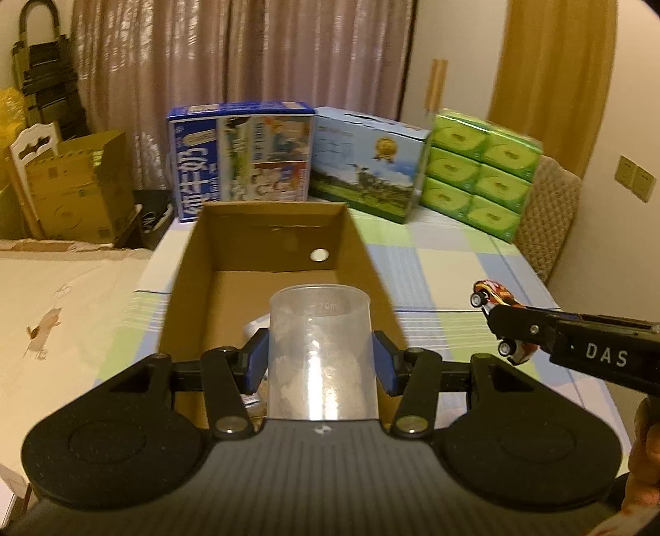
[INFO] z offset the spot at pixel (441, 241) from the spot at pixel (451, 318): 17.9 centimeters
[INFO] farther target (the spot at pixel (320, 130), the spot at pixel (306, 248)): The spot at pixel (320, 130)
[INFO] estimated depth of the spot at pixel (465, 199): 68.2 centimeters
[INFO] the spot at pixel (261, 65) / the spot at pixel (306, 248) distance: 122.3 centimeters
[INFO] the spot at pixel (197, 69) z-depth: 124.2 centimeters
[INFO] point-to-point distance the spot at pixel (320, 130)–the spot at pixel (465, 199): 38.1 centimeters
